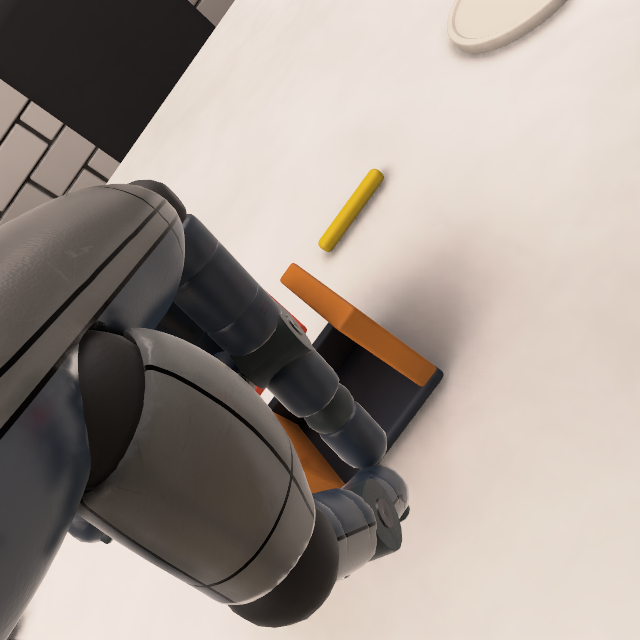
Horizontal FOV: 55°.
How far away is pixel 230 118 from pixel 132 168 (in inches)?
11.03

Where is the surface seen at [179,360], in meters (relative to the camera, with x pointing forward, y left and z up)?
(0.086, 0.020, -0.006)

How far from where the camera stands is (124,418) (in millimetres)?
79

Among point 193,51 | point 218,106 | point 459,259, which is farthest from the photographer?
point 193,51

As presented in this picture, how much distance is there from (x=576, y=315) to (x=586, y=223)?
0.052m

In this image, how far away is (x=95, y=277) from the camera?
88mm

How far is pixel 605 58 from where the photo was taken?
0.345m

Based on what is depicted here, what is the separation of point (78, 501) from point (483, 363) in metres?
0.255

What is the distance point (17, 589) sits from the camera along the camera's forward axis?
0.205 ft

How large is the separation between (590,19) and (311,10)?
43.6cm

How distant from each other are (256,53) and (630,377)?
2.264 feet

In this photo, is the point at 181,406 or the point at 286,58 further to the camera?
the point at 286,58

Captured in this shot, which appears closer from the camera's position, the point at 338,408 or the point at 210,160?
the point at 338,408

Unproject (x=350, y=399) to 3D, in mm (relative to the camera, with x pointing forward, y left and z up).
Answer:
(158, -8, -21)

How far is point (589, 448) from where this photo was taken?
0.246 m

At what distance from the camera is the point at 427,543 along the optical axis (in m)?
0.277

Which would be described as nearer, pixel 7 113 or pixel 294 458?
pixel 294 458

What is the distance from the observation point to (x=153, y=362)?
8.3 centimetres

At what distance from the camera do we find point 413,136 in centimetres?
44.4

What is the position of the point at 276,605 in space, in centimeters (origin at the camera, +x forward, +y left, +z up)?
(10.0, 0.7, -4.7)

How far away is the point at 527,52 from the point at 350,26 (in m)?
0.275

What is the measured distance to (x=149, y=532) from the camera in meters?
0.084

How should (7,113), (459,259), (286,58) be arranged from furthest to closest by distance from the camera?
(7,113)
(286,58)
(459,259)
